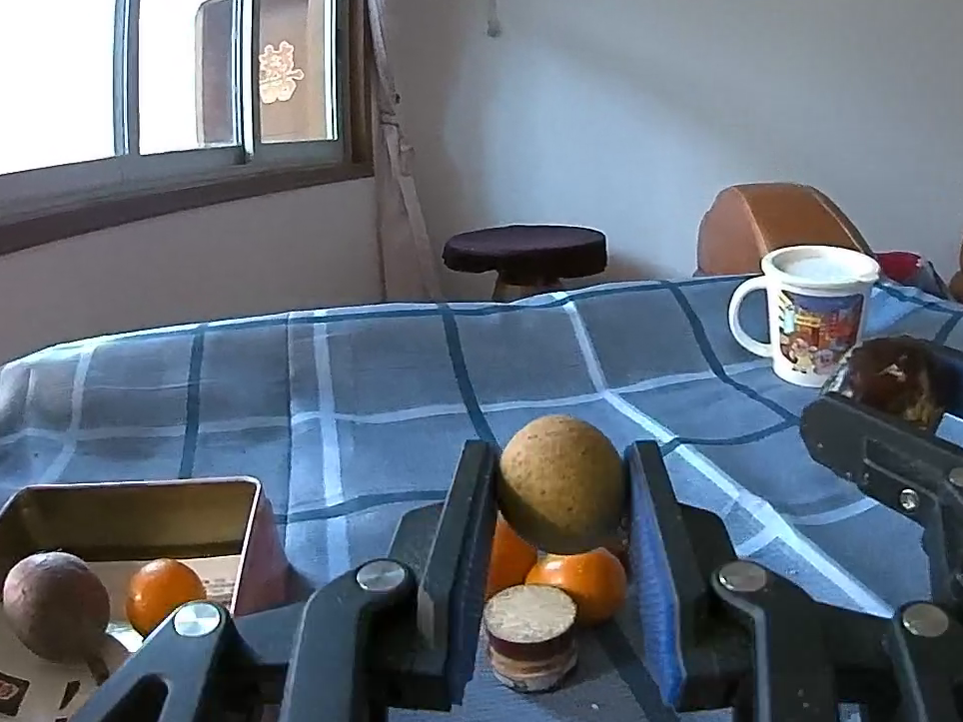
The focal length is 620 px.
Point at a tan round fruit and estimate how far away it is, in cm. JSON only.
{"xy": [560, 474], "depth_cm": 10.4}
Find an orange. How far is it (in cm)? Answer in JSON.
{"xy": [161, 582], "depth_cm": 19.3}
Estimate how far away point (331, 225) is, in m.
2.142
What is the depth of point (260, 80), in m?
1.849
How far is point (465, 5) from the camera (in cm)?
249.6
